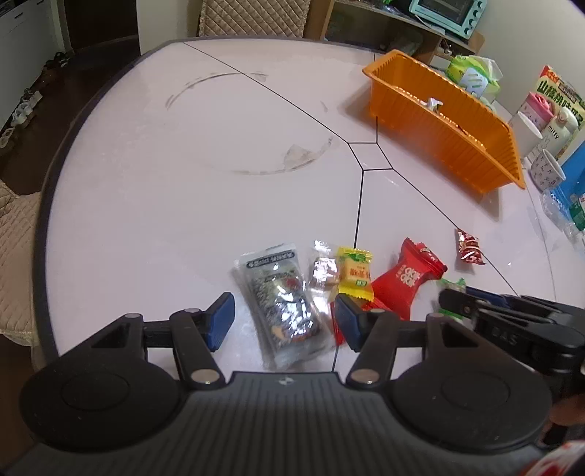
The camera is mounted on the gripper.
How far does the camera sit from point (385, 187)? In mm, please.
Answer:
294 mm
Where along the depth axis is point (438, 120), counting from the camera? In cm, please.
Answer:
28.5 cm
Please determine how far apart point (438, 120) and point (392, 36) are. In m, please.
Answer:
1.331 m
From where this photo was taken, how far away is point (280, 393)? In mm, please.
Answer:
55 mm
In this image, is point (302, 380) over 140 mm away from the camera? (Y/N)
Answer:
N
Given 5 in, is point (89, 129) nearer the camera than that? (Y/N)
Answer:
N
